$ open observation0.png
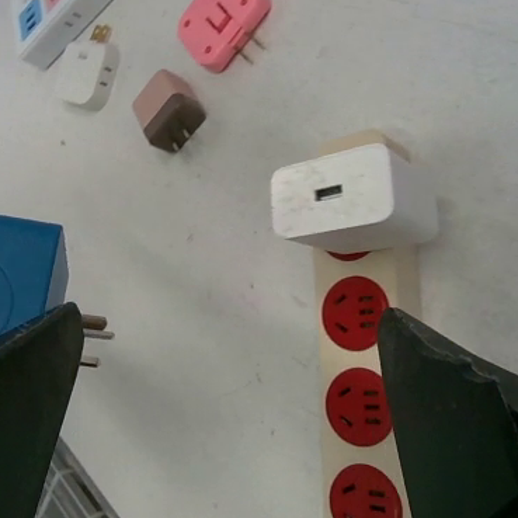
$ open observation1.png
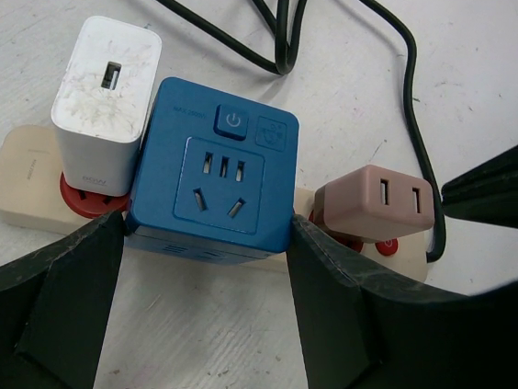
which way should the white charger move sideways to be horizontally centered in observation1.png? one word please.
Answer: right
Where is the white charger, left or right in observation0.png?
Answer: right
